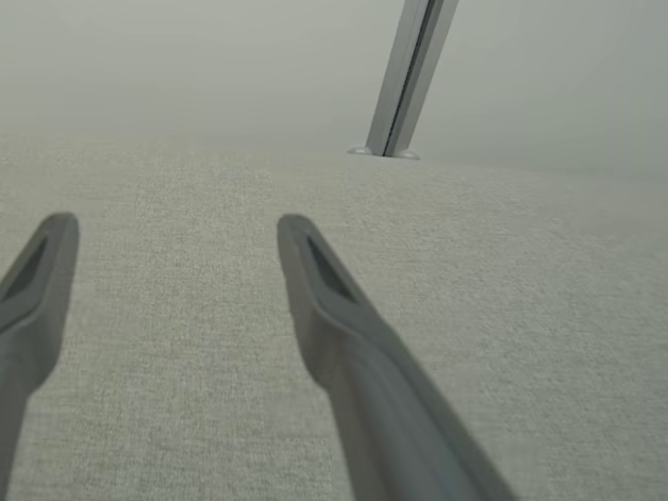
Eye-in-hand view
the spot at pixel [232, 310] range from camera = 27 cm.
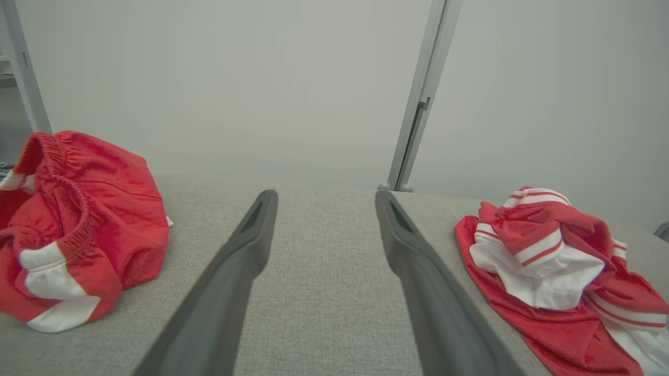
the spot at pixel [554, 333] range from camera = 22 cm.
